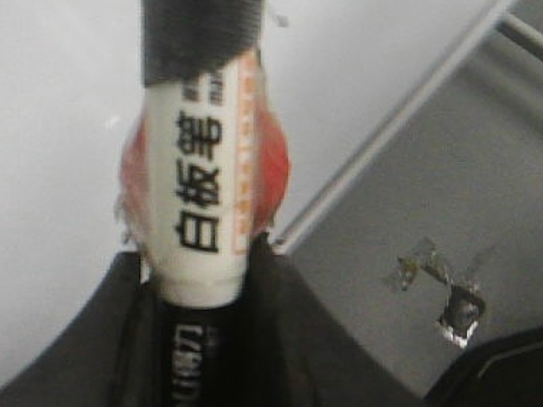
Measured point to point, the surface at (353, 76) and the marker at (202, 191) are 29.0 centimeters apart.
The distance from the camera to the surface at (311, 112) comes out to 36.3 centimeters.
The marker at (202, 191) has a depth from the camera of 9.7 centimeters.
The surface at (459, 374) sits 111.4 centimeters from the camera.
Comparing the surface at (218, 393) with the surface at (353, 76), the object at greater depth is the surface at (353, 76).
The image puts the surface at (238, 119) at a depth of 9.4 centimeters.
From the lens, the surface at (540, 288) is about 121.8 centimeters away.
